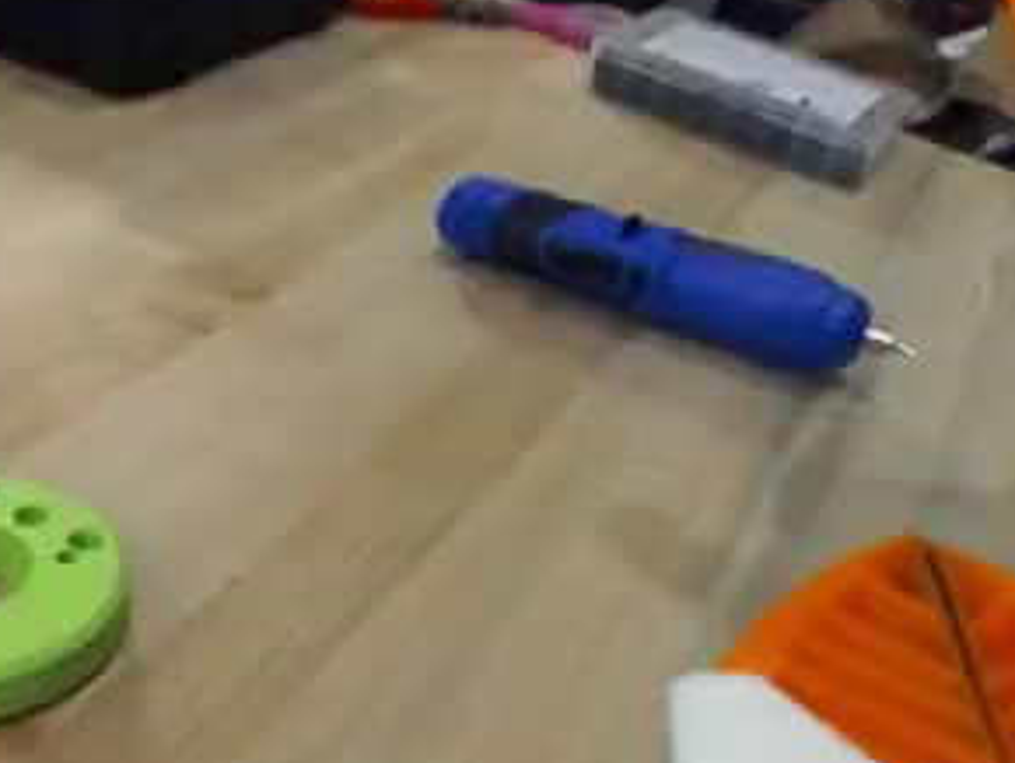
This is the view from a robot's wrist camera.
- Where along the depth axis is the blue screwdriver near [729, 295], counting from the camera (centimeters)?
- about 56.5 centimeters
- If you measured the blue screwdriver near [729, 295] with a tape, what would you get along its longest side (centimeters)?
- about 23.5 centimeters
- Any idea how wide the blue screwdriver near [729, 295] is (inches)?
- about 1.7 inches
